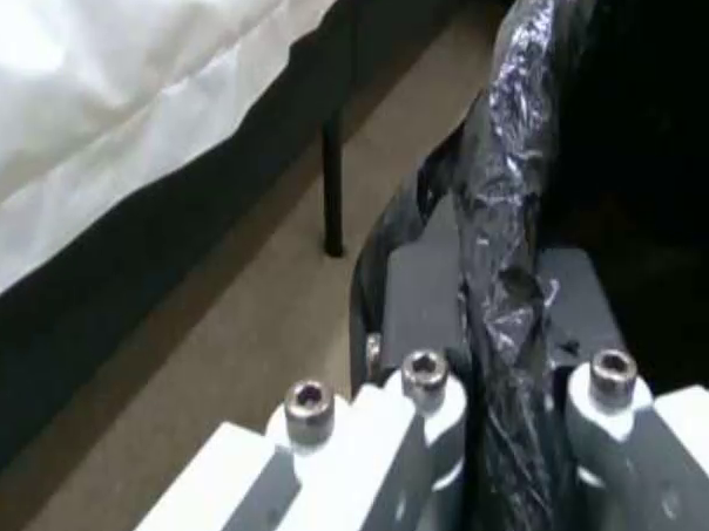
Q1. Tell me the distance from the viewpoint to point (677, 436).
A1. 2.8 in from the camera.

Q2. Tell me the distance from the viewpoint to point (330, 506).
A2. 2.8 in from the camera.

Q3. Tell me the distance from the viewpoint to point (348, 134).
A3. 40.5 in from the camera.

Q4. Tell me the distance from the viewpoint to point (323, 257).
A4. 32.3 in from the camera.

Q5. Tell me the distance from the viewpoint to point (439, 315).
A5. 4.0 in from the camera.

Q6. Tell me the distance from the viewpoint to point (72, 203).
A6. 12.3 in from the camera.

